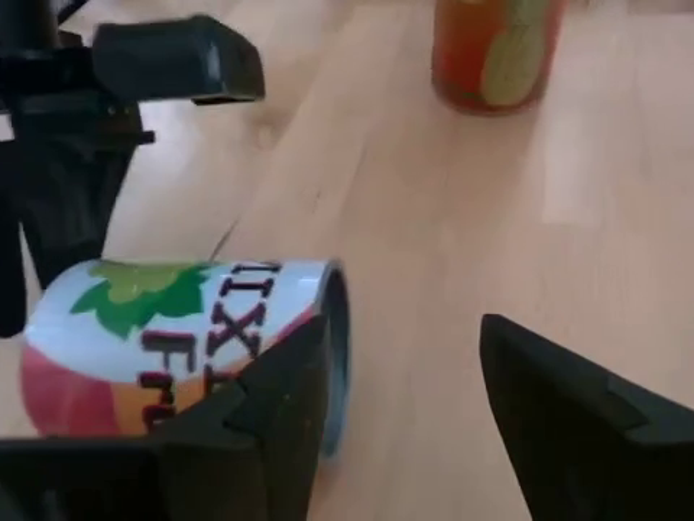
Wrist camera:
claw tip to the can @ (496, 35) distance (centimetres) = 17
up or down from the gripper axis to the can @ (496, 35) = up
